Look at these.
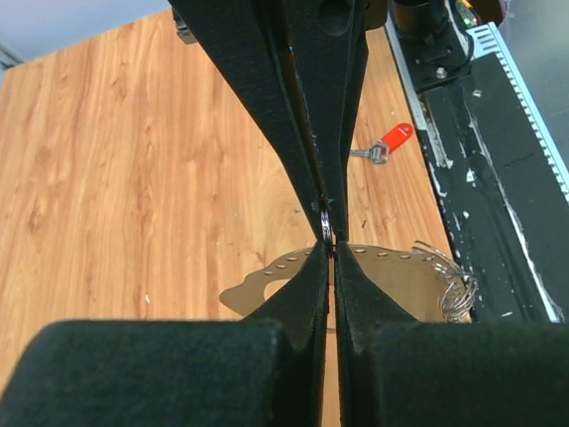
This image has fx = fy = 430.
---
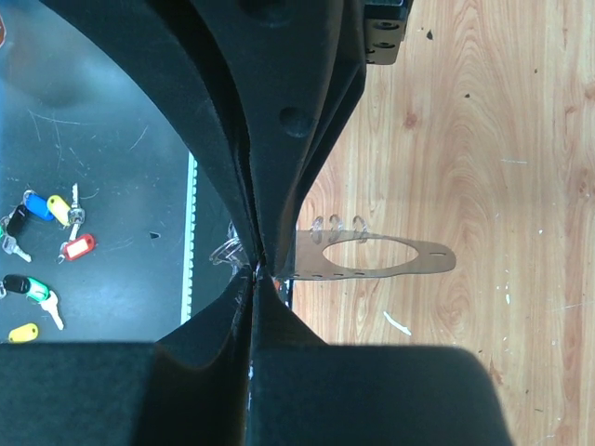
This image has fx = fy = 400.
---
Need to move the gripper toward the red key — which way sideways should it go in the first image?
Right.
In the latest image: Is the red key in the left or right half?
Left.
